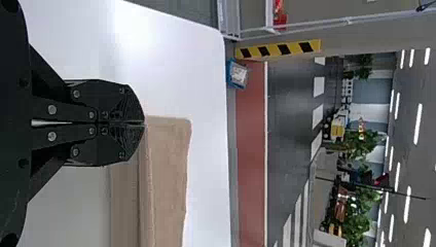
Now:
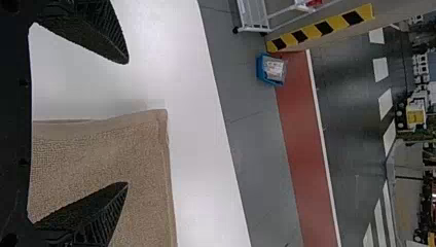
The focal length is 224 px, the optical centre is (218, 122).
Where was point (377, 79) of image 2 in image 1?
[315, 95]
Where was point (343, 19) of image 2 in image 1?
[299, 46]
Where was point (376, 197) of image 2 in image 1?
[299, 192]
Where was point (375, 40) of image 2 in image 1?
[319, 61]
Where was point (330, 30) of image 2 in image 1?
[288, 52]
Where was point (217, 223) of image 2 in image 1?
[216, 188]
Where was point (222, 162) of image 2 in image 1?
[223, 150]
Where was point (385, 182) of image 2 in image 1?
[307, 181]
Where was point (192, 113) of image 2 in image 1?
[213, 118]
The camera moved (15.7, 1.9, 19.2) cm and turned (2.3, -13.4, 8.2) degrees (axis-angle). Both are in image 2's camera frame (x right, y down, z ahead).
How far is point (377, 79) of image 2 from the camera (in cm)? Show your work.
Same point in image 1: (315, 95)
Lens distortion: small
Corrected for the turn = (315, 95) rotated by (-2.3, 13.4, -8.2) degrees = (379, 81)
Parallax in x = 379 - 377 = 2 px, too small to triangulate
Estimated depth ≈ 548.8 cm
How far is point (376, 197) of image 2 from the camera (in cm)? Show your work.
Same point in image 1: (299, 192)
Lens distortion: small
Corrected for the turn = (299, 192) rotated by (-2.3, 13.4, -8.2) degrees = (378, 194)
Parallax in y = 194 - 197 = -3 px, too small to triangulate
Estimated depth ≈ 446.5 cm
